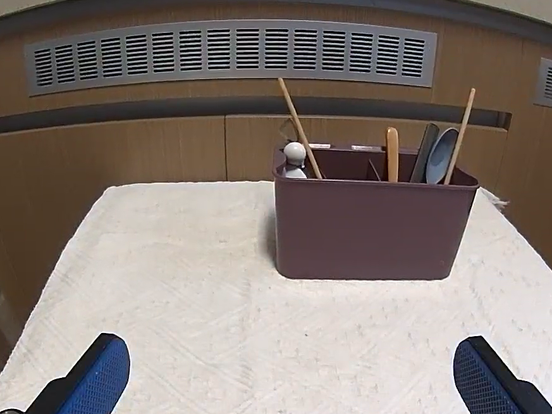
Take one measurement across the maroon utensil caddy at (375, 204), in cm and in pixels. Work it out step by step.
Real span ~ 13.3 cm
Endpoints: (375, 147), (375, 279)
Span in pixels = 279 - 147 = 132 px
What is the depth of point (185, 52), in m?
0.468
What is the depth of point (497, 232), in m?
0.454
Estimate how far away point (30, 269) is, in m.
0.624
